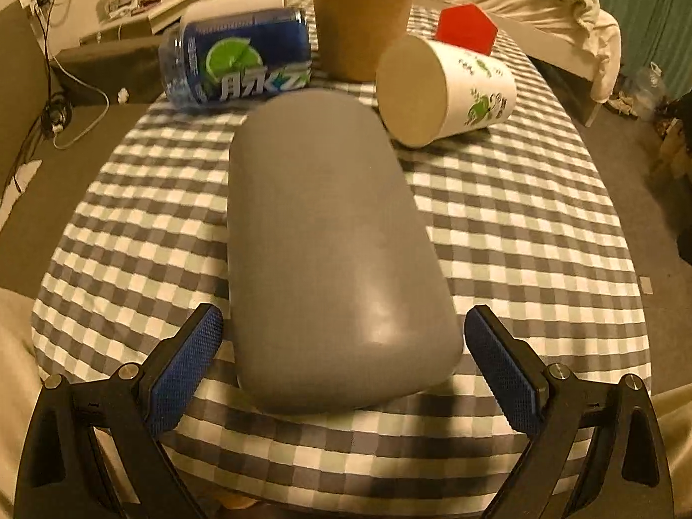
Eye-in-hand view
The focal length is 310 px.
(1) Want the white roll closer to the image centre? Push it from which side, right or left?
a) right
b) left
Solution: b
(2) To slip past the blue bottle near (238, 54) without contact, should the gripper travel along the left or right part of the frame?
a) right
b) left
Solution: a
(3) If this photo were rotated a quarter turn clockwise, would the white roll end up below or above the brown paper cup near (361, 22)?
a) below
b) above
Solution: b
(4) Suppose a light puff of air blows the brown paper cup near (361, 22) slightly toward the camera's right. Do the brown paper cup near (361, 22) and the blue bottle near (238, 54) end up closer together or further apart?
a) closer together
b) further apart
Solution: b
(5) If the white leaf-print cup near (447, 96) and the grey cup near (330, 249) exchange spots in this image, where does the white leaf-print cup near (447, 96) sit relative to the grey cup near (330, 249), left or right?
a) left
b) right
Solution: a
(6) A robot must accept the correct claim about distance to the camera. Which does it accept: the grey cup near (330, 249) is nearer or the white roll is nearer?
a) the white roll is nearer
b) the grey cup is nearer
Solution: b
